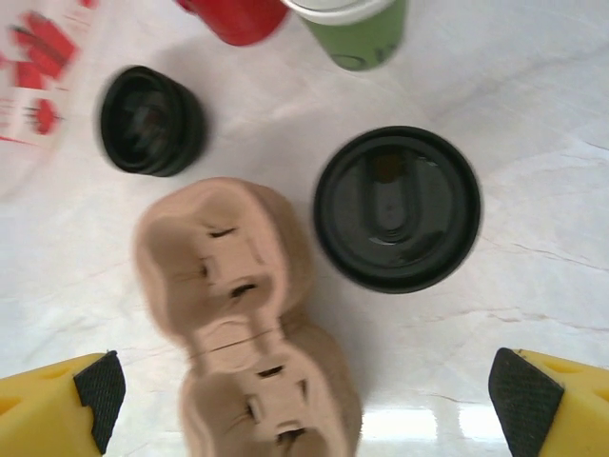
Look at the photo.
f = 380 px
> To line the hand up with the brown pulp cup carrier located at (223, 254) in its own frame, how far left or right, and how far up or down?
Left: 61 mm, down: 71 mm.
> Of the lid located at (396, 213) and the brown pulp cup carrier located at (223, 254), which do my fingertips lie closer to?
The lid.
